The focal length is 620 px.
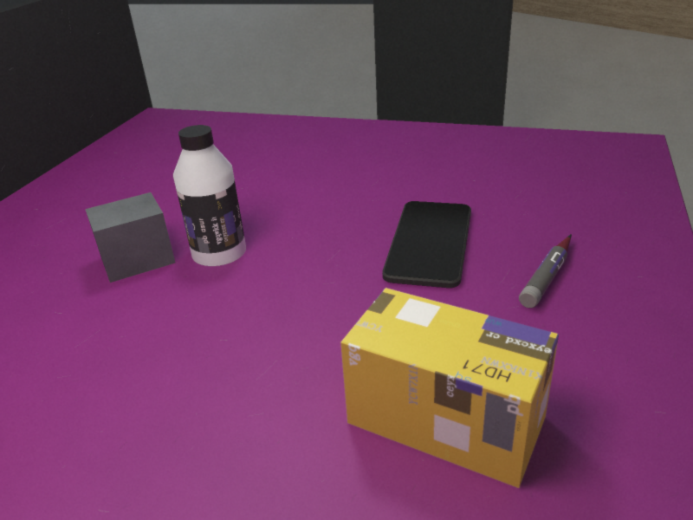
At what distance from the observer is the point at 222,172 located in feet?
1.897

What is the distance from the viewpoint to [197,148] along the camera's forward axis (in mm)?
565

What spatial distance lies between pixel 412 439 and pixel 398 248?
23.8 centimetres

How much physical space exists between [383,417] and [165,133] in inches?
26.24

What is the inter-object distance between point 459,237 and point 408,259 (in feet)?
0.213

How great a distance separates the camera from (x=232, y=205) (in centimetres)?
60.0

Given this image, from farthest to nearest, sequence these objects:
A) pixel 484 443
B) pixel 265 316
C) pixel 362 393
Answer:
pixel 265 316
pixel 362 393
pixel 484 443

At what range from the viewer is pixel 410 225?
646 millimetres

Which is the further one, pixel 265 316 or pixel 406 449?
pixel 265 316

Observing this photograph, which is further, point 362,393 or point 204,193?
point 204,193

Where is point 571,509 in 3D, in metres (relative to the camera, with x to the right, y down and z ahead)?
(0.134, 0.148, 0.372)

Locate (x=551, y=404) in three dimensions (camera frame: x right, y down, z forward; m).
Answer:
(0.145, 0.102, 0.442)

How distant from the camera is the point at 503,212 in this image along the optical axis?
0.673 meters

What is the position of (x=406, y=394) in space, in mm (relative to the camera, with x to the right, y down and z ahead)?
(38, 85, 392)

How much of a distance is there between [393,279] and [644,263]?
23.4 centimetres

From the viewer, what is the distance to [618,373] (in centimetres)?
46.3

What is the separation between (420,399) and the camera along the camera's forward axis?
38.8 cm

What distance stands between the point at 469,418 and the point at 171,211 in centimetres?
47.0

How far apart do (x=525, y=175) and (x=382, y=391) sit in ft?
1.424

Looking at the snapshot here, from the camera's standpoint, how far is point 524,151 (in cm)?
80.3

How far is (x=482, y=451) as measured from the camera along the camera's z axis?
385 millimetres

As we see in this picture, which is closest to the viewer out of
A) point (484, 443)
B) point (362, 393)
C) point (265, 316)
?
point (484, 443)
